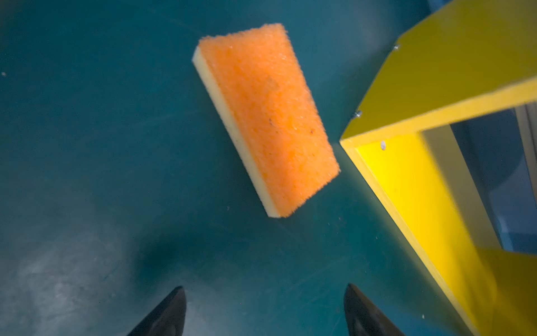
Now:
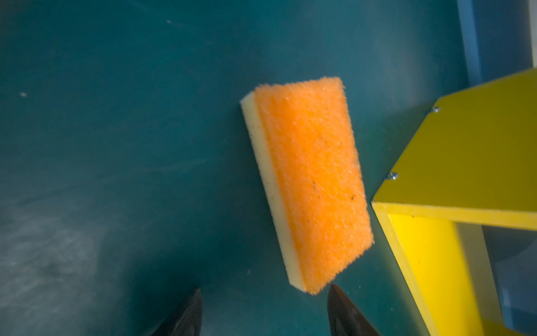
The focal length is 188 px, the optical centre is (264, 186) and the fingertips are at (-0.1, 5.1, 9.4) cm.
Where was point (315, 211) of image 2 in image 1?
[275, 144]
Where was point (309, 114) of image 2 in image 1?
[255, 59]
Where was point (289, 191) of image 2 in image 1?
[246, 128]
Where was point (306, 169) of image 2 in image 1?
[260, 108]
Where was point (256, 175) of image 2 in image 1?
[219, 123]
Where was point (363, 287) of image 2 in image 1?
[343, 219]
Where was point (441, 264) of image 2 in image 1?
[420, 191]
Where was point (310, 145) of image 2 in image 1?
[261, 86]
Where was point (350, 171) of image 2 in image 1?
[305, 108]
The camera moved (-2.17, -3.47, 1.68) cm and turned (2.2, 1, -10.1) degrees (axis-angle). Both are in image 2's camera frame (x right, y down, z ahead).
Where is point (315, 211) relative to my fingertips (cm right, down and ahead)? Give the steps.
Same point in image 1: (275, 144)
Lens distortion: small, but non-square pixels can throw off triangulation
Depth by eye ≈ 11.7 cm
Right of the camera ≈ 3.2 cm
Down from the camera ≈ 1.4 cm
Offset = (right, down, depth) - fingertips = (3.2, 1.4, 11.7) - (-0.1, 5.1, 9.4) = (3.3, -3.7, 2.3) cm
Between the fingers? no
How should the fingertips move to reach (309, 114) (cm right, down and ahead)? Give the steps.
Same point in image 1: (255, 59)
Lens distortion: small, but non-square pixels can throw off triangulation
Depth by eye ≈ 11.2 cm
Right of the camera ≈ 2.7 cm
Down from the camera ≈ -4.0 cm
Offset = (right, down, depth) - fingertips = (2.7, -4.0, 11.2) - (-0.1, 5.1, 9.4) = (2.8, -9.1, 1.8) cm
Between the fingers? no
